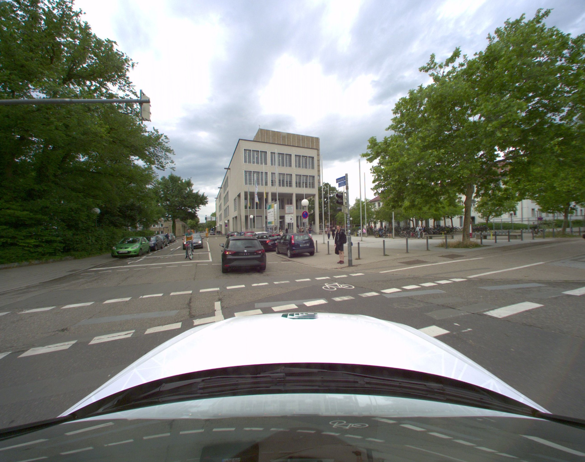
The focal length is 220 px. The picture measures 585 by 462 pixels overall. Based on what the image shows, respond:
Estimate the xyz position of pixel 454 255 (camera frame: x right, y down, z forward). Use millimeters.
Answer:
(7785, 1269, 10792)

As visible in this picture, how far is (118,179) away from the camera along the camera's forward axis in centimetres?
1889

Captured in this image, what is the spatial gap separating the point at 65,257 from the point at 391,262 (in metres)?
19.6

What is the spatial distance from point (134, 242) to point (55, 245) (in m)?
5.08

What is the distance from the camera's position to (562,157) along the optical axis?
37.3ft

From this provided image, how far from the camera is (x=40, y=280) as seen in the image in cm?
859

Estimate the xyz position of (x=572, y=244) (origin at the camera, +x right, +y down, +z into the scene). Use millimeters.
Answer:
(15942, 849, 12661)

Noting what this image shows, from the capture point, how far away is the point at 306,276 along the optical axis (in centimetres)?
749

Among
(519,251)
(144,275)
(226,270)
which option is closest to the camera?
(226,270)

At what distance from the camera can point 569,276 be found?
673 cm

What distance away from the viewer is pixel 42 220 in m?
12.6

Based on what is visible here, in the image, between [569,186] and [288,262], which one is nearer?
[288,262]

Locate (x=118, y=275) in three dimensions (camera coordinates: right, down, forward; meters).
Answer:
(-7.19, 1.83, 8.85)

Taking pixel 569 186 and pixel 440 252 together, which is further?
pixel 569 186

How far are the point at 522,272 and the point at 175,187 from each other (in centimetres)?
6758

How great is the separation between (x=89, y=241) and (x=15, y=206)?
4507 mm

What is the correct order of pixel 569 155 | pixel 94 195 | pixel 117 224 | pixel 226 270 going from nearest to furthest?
1. pixel 226 270
2. pixel 569 155
3. pixel 94 195
4. pixel 117 224

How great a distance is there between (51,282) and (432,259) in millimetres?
15285

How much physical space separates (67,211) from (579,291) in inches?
883

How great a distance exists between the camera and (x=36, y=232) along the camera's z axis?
12.6m

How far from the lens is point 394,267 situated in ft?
28.5

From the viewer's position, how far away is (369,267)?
8940 mm

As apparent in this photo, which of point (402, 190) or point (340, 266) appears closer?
point (340, 266)
